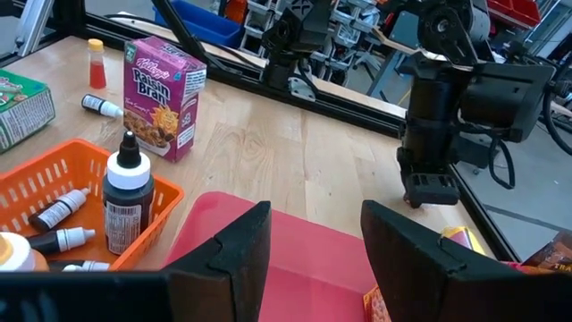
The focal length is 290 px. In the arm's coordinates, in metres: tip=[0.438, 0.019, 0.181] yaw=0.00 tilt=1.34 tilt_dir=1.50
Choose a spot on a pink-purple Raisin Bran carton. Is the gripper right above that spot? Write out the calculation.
Pink-purple Raisin Bran carton: at (162, 93)
Spot straight below the gripper: below the image
Gap right in the image ≈ -0.123 m
Gap up in the image ≈ 0.201 m
Image right, in the arm's axes = (cos(yaw), sin(yaw)) = (cos(0.00), sin(0.00)) = (1.000, 0.000)
Image up, in the arm's axes = (-sin(yaw), cos(yaw)) = (0.000, 1.000)
Move = gap right × image right + gap up × image up = -0.123 × (1.000, 0.000) + 0.201 × (0.000, 1.000) = (-0.123, 0.201) m
New position = tip + move = (0.438, 0.019) + (-0.123, 0.201) = (0.315, 0.220) m
Distance to move = √((-0.123)² + 0.201²) = 0.236 m
Lined up (within 0.02 m)? 0.236 ≥ 0.02, so no
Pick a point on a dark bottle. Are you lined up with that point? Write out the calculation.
Dark bottle: at (126, 201)
Spot straight below the gripper: below the image
Gap right in the image ≈ -0.101 m
Gap up in the image ≈ 0.072 m
Image right, in the arm's axes = (cos(yaw), sin(yaw)) = (cos(0.00), sin(0.00)) = (1.000, 0.000)
Image up, in the arm's axes = (-sin(yaw), cos(yaw)) = (0.000, 1.000)
Move = gap right × image right + gap up × image up = -0.101 × (1.000, 0.000) + 0.072 × (0.000, 1.000) = (-0.101, 0.072) m
New position = tip + move = (0.438, 0.019) + (-0.101, 0.072) = (0.337, 0.091) m
Distance to move = √((-0.101)² + 0.072²) = 0.124 m
Lined up (within 0.02 m)? 0.124 ≥ 0.02, so no
